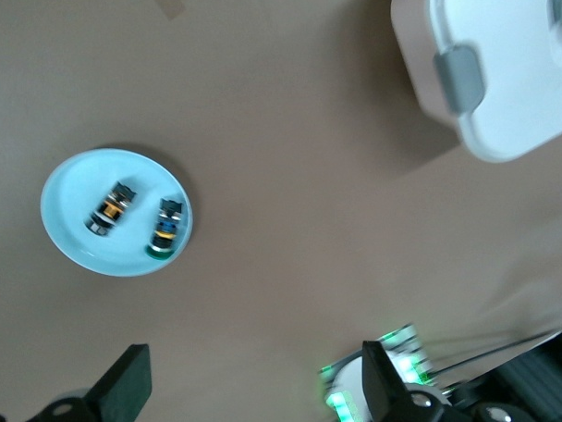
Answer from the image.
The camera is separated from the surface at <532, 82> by 14.0 inches.
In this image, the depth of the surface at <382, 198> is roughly 22.0 inches.
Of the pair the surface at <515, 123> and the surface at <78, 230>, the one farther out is the surface at <78, 230>.
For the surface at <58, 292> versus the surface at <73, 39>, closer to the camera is the surface at <73, 39>.
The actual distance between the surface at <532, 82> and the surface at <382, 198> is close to 9.8 inches.
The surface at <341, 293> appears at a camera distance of 24.4 inches.
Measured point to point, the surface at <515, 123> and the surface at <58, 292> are 24.9 inches apart.
